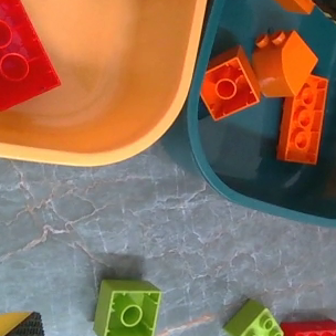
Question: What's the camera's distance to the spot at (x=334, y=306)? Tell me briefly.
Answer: I'd say 0.368 m.

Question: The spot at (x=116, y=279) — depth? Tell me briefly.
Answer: 0.272 m, roughly.

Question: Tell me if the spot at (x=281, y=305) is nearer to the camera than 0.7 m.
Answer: yes

